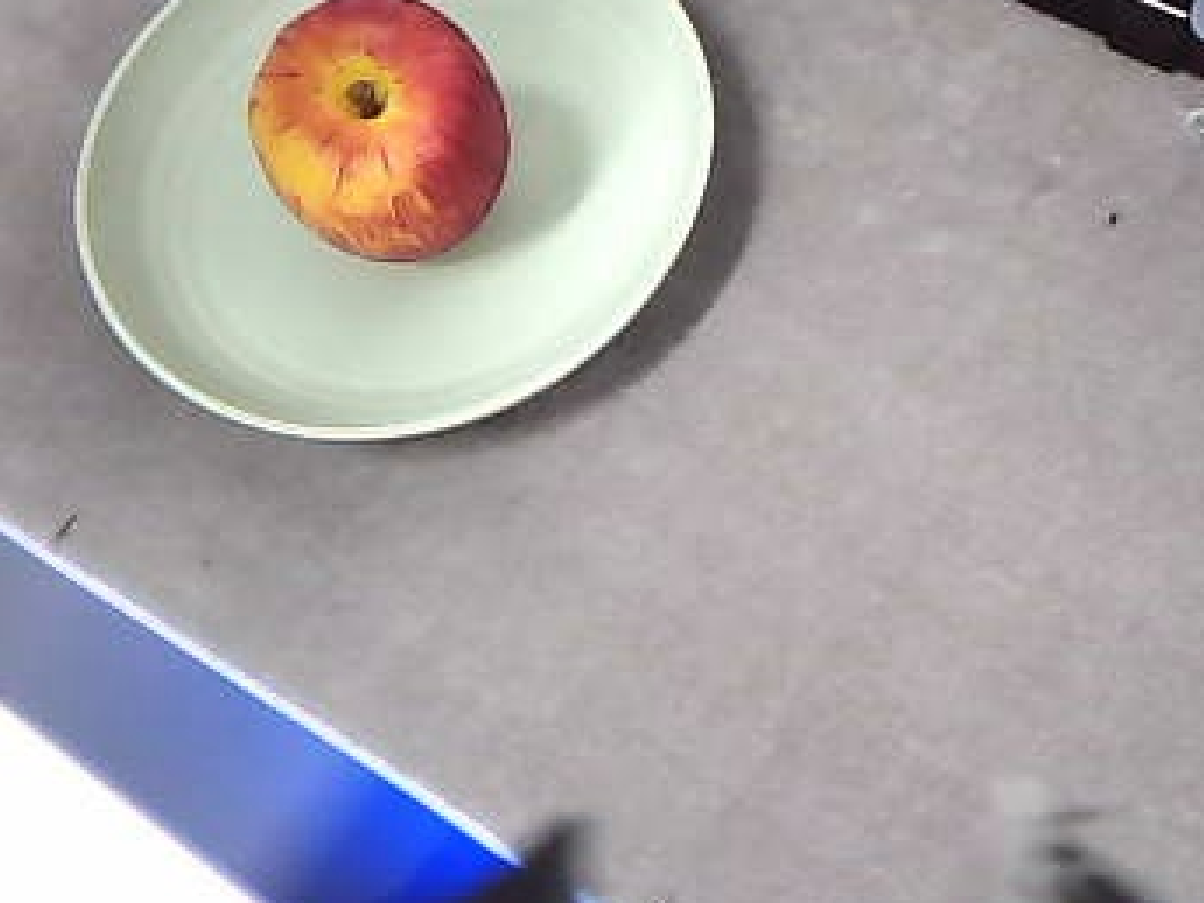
### When sorting by increasing size, is it an error if the green plate at pixel <295, 334> comes later than the apple?
no

### Claim one: the apple is bigger than the green plate at pixel <295, 334>. Claim two: the green plate at pixel <295, 334> is bigger than the apple. Which claim is true, claim two or claim one?
claim two

